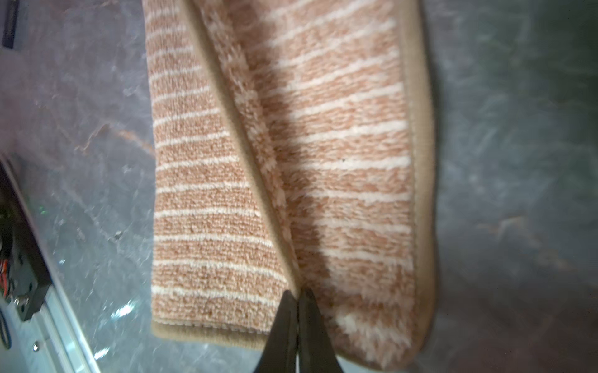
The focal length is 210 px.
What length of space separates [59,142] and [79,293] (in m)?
0.145

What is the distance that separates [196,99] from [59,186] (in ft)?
0.717

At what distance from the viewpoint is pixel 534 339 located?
7.3 cm

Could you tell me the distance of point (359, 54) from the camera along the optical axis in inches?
3.33

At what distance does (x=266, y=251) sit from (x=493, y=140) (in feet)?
0.345

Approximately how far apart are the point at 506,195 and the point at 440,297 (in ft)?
0.143

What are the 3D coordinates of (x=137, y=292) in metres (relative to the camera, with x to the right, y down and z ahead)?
(-0.124, 0.080, 0.165)

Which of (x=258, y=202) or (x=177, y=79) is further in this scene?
(x=177, y=79)

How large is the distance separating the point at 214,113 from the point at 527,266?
14.6 cm

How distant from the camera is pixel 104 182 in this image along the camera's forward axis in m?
0.182

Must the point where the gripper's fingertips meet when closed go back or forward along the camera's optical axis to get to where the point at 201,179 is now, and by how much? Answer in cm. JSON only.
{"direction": "forward", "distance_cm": 2.4}

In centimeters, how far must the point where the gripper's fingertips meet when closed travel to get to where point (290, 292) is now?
1.1

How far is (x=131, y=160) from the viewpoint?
16.5cm

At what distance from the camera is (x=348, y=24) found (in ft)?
0.278

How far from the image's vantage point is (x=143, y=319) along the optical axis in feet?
0.534

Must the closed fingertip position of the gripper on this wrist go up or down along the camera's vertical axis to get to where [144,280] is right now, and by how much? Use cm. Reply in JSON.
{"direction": "down", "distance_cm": 1.9}

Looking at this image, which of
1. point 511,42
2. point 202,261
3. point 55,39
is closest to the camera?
point 511,42

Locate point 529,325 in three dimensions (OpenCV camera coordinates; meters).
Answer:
(0.083, 0.047, 0.074)

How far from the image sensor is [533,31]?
0.072 metres

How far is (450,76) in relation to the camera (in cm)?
8.1

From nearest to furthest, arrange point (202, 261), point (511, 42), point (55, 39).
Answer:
point (511, 42)
point (202, 261)
point (55, 39)

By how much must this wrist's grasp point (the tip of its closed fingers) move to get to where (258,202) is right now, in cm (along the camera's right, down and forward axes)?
(-1.8, -4.2, 0.6)

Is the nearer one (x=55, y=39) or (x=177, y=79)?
(x=177, y=79)

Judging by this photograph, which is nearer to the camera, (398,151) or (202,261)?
(398,151)

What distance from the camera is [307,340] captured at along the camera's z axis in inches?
2.62

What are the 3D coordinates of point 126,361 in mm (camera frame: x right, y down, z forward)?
(-140, 137, 173)
